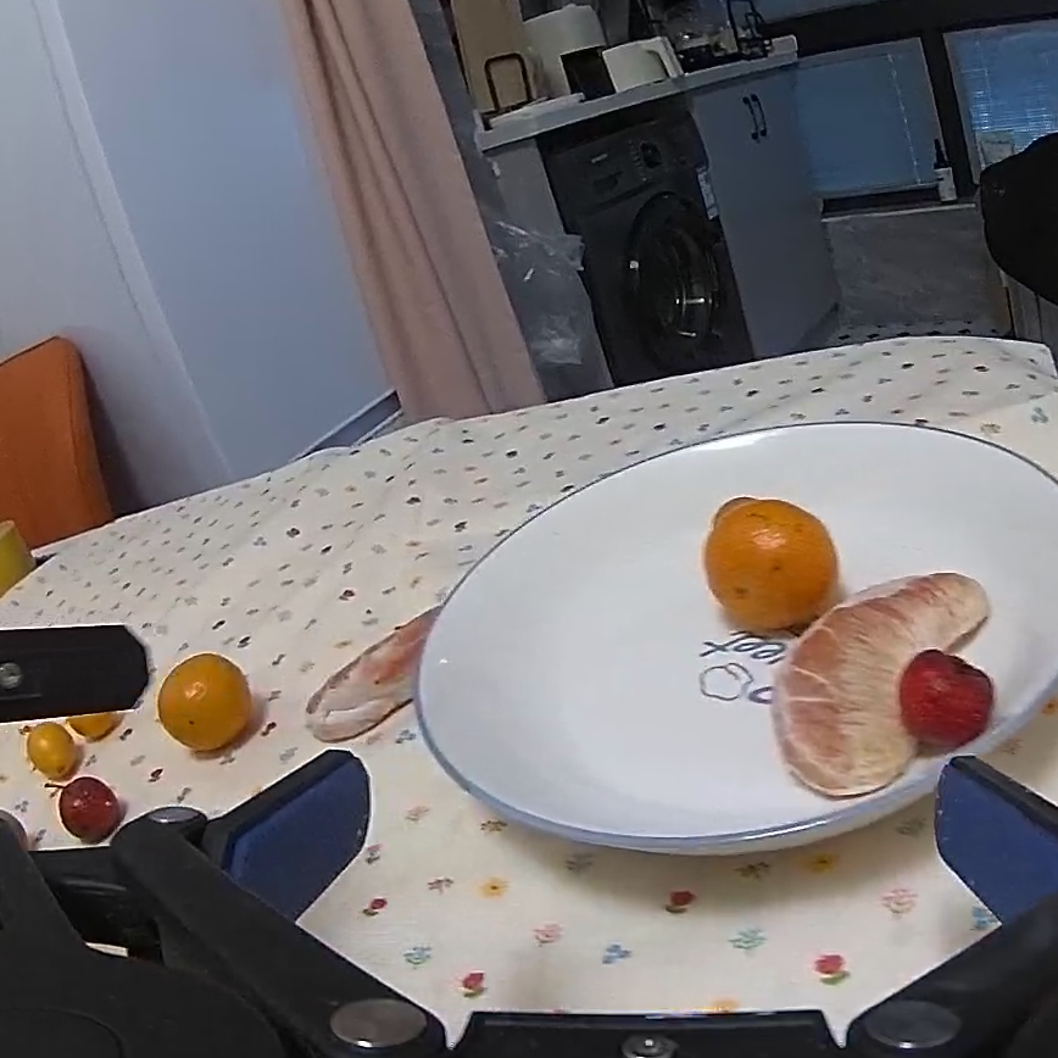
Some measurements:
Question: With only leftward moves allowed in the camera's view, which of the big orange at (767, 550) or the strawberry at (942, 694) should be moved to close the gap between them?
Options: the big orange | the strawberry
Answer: the strawberry

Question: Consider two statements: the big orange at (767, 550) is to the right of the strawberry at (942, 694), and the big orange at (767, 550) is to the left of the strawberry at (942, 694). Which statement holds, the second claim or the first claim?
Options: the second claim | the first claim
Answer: the second claim

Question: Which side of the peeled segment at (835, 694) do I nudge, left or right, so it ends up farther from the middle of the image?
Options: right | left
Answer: left

